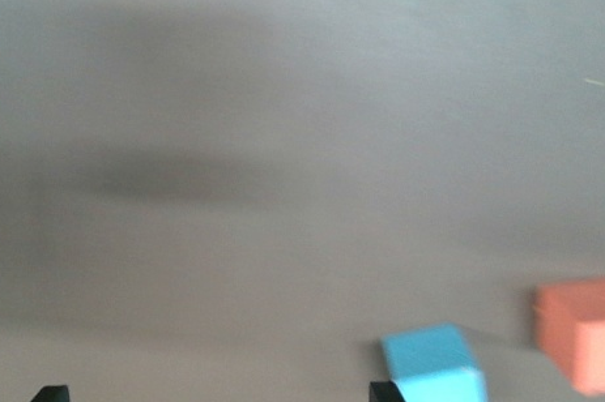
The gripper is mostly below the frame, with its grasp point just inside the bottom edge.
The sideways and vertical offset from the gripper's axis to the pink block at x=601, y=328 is 24.6 centimetres to the right and 4.3 centimetres down.
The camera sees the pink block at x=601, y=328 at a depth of 33.7 centimetres.
